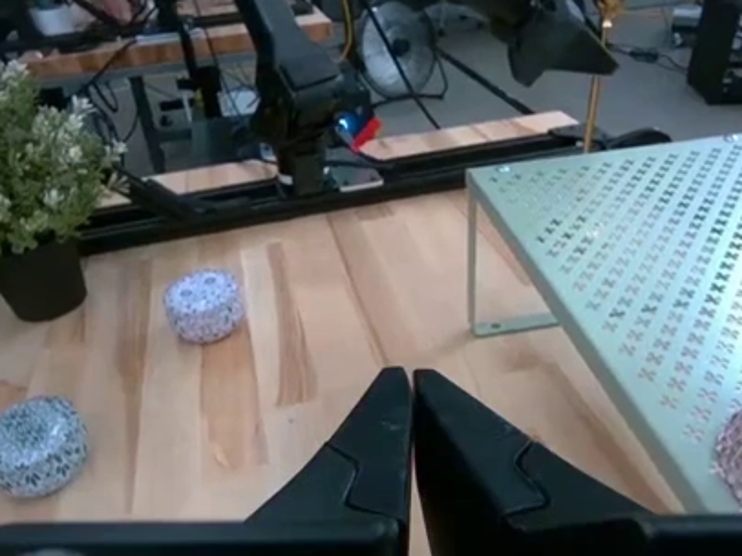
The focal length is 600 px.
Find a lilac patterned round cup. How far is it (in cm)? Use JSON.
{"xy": [203, 299], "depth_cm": 47.9}
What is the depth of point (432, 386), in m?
0.096
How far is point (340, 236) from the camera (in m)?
0.621
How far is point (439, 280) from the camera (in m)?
0.545
